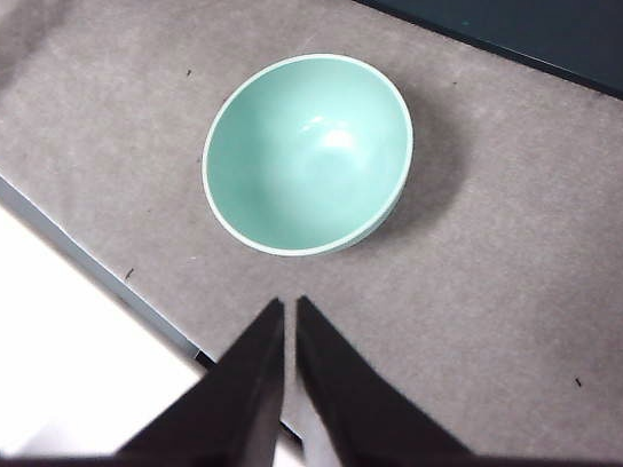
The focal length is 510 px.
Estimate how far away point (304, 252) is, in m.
0.244
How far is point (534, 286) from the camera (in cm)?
27.3
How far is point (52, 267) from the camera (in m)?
0.382
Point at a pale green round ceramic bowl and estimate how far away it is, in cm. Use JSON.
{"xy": [309, 155], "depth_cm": 33.3}
